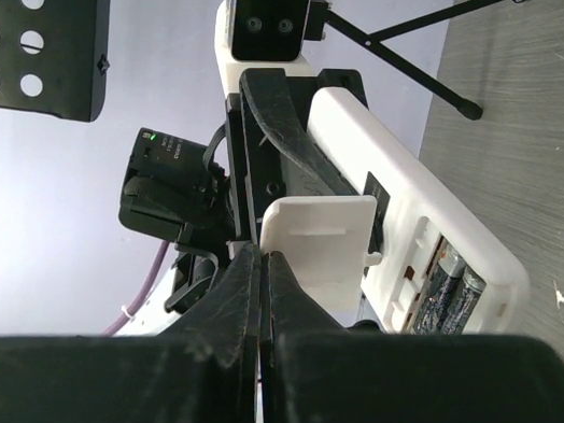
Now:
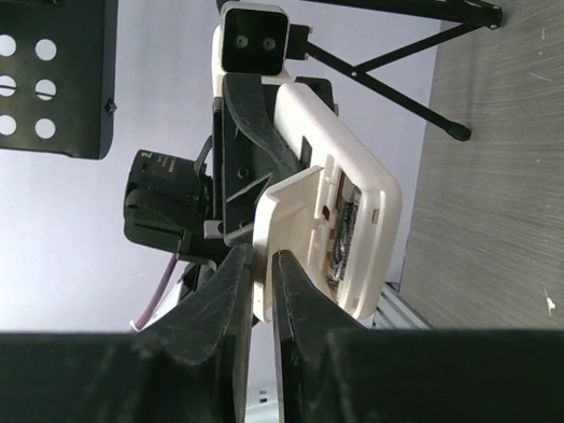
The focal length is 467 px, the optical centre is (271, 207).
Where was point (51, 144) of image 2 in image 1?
[38, 103]
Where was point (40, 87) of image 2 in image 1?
[26, 39]
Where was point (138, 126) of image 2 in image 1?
[131, 86]
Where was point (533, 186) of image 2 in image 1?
[549, 175]
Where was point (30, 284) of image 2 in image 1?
[13, 246]
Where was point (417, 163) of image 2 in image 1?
[419, 137]
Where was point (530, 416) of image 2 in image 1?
on the gripper
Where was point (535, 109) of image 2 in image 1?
[558, 93]
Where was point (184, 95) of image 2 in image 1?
[180, 53]
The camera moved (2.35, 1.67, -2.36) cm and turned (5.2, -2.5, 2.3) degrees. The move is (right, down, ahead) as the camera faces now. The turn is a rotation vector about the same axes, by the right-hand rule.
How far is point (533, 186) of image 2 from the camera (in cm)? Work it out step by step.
Match in image 1: (549, 175)
Lens distortion: small
Corrected for the turn = (549, 175) rotated by (-5.2, 2.5, -2.3) degrees = (576, 205)
Shift in x = 576 - 533 = 43 px
Pixels from centre = 576 - 271 = 305 px
Depth = (focal length * move right - pixels from centre * move ahead) / shift = (467 * 2.35 - 305 * (-2.36)) / 43 = (1097.45 - (-719.8)) / 43 = 1817.25 / 43 = 42.3 cm
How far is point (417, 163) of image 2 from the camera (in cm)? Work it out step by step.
Match in image 1: (419, 137)
Lens distortion: small
Corrected for the turn = (419, 137) rotated by (-5.2, 2.5, -2.3) degrees = (438, 173)
Shift in x = 438 - 417 = 21 px
Pixels from centre = 438 - 271 = 167 px
Depth = (focal length * move right - pixels from centre * move ahead) / shift = (467 * 2.35 - 167 * (-2.36)) / 21 = (1097.45 - (-394.12)) / 21 = 1491.57 / 21 = 71.0 cm
